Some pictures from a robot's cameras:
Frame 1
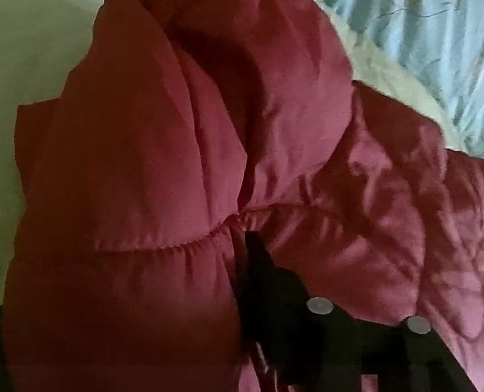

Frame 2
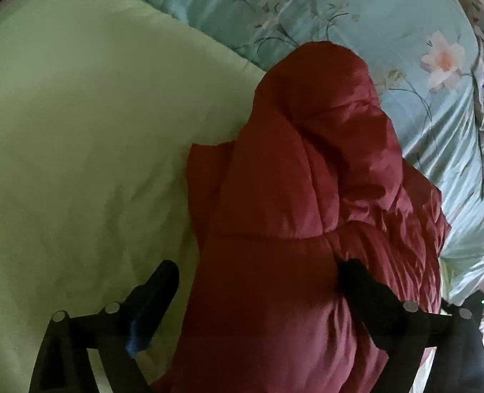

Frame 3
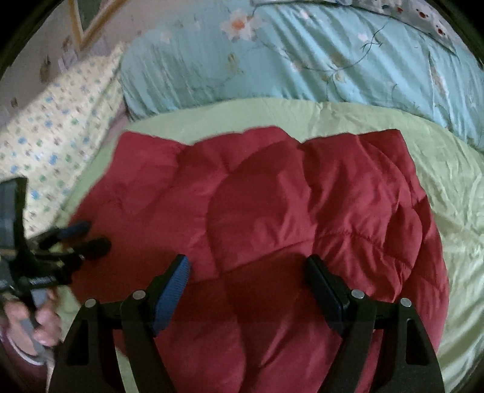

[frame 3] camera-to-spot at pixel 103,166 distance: 0.45m
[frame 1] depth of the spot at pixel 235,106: 0.13m
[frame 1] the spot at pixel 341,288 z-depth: 0.16m
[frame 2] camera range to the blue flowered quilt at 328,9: 0.20m
